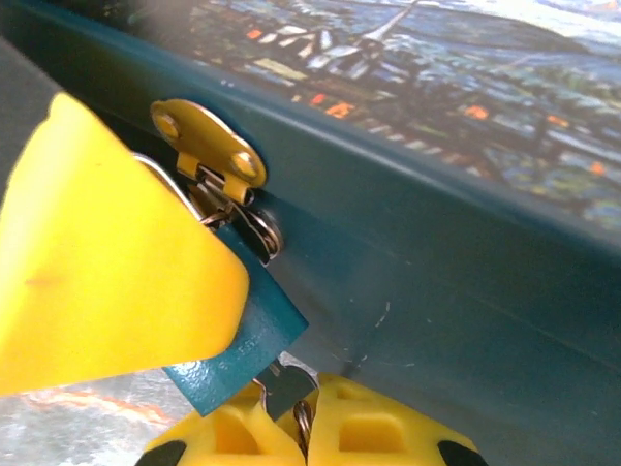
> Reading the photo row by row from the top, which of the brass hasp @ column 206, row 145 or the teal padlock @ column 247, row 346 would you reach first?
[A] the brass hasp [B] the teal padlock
A
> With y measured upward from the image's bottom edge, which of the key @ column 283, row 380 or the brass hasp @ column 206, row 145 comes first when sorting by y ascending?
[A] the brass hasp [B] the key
B
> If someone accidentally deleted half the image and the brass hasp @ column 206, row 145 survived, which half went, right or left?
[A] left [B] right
B
